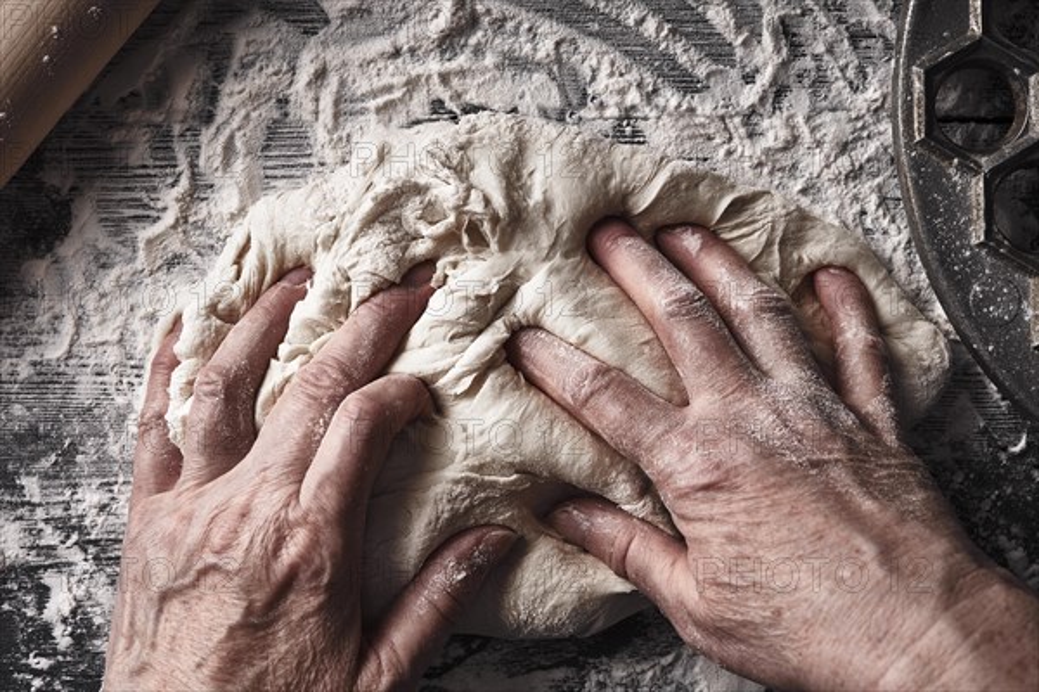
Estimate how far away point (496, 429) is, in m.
0.471
